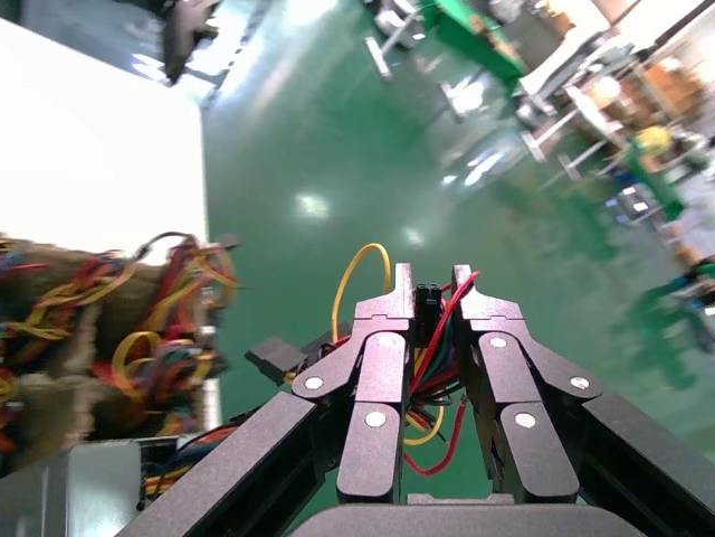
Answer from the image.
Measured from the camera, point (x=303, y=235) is 1.99 m away.
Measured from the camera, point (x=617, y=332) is 3.58 m away.
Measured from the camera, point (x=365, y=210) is 2.36 m away.
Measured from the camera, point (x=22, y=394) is 0.38 m away.
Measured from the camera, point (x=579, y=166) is 5.38 m away.
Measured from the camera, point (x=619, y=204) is 5.29 m away.
